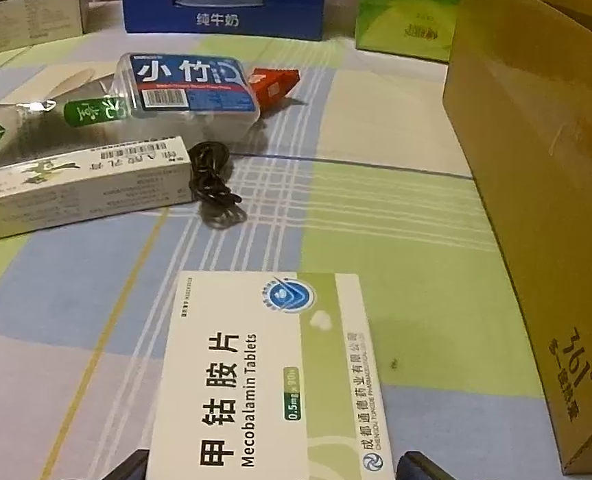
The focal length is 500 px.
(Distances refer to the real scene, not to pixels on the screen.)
- point column 202, row 283 ↔ point column 243, row 300 distance: 0.6 inches
- point column 344, row 242 distance from viewpoint: 10.2 inches
- range to point column 243, row 300: 6.5 inches
- farther from camera (point column 579, row 152 vs point column 237, row 114): point column 237, row 114
- point column 202, row 283 distance from lens: 6.8 inches
- d(point column 176, row 160, point column 512, row 38): 7.6 inches
- depth reading for point column 512, row 38: 9.8 inches
- lens-to-point column 176, row 160 distance: 10.5 inches
